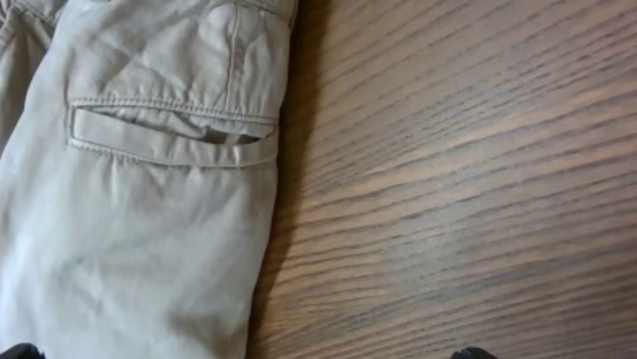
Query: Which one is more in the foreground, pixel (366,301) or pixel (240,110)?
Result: pixel (240,110)
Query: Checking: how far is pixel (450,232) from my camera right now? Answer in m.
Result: 0.290m
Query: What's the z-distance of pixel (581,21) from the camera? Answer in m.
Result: 0.270m
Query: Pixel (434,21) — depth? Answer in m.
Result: 0.295m
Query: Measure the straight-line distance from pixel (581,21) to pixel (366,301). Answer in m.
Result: 0.179m
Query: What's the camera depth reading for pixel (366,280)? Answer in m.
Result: 0.306m
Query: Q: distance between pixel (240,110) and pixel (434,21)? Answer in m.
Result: 0.119m
